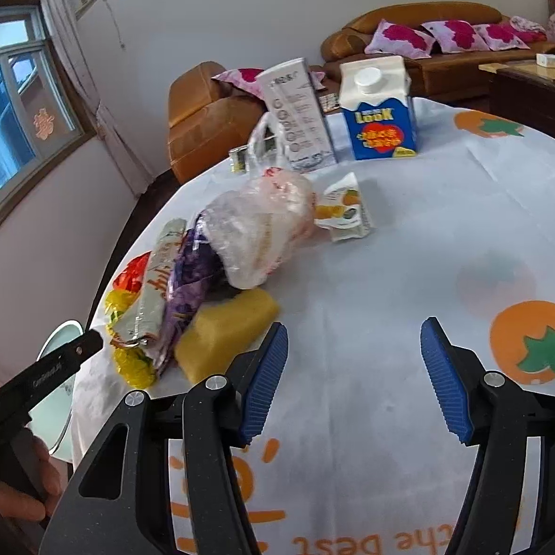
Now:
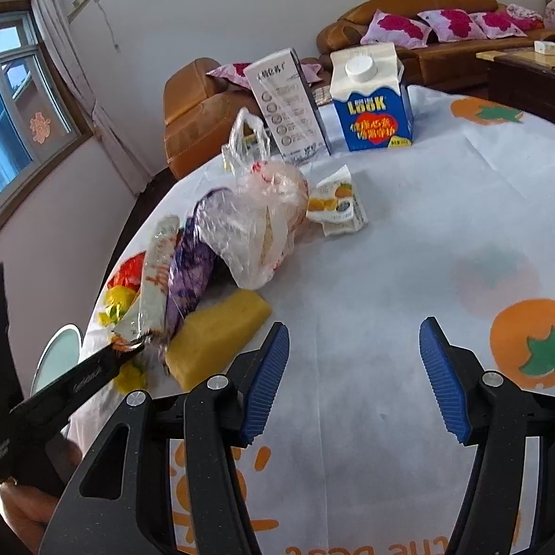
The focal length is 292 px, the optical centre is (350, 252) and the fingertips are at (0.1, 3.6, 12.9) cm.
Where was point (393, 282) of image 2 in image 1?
[397, 286]
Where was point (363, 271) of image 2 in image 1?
[369, 274]
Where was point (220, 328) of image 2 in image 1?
[231, 323]
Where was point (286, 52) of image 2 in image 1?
[298, 61]
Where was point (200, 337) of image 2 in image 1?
[212, 331]
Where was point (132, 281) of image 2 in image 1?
[139, 280]
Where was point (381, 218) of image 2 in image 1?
[386, 224]
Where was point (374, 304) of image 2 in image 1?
[378, 306]
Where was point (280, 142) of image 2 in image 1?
[288, 149]
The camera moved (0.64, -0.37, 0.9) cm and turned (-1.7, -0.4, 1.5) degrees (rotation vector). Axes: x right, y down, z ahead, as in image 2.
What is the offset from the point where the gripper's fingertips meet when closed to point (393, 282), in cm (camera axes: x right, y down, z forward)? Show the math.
In image 1: (397, 286)
Lens distortion: small
With the camera's turn undone = (397, 286) rotated by (1.7, 0.4, -1.5) degrees = (400, 276)
Shift in x = 400 - 393 = 7 px, too small to triangulate
Depth ≈ 18.1 cm
Right of the camera = (x - centre x) × depth / focal length = (393 - 350) × 18.1 / 292 = 2.7 cm
Down from the camera = (y - centre y) × depth / focal length = (282 - 252) × 18.1 / 292 = 1.9 cm
Offset = (right, down, depth) - fingertips = (2.7, 1.9, 18.1) - (0.1, 3.6, 12.9) = (2.6, -1.7, 5.2) cm
Would closing now pinch that exact spot? no
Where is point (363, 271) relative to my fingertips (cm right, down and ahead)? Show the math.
In image 1: (369, 274)
Lens distortion: small
With the camera's turn undone = (369, 274) rotated by (1.7, 0.4, -1.5) degrees = (371, 265)
Shift in x = 371 - 363 = 8 px, too small to triangulate
Depth ≈ 19.4 cm
Right of the camera = (x - centre x) × depth / focal length = (363 - 350) × 19.4 / 292 = 0.9 cm
Down from the camera = (y - centre y) × depth / focal length = (271 - 252) × 19.4 / 292 = 1.3 cm
Offset = (right, down, depth) - fingertips = (0.9, 1.3, 19.4) - (0.1, 3.6, 12.9) = (0.8, -2.3, 6.5) cm
Would closing now pinch that exact spot? no
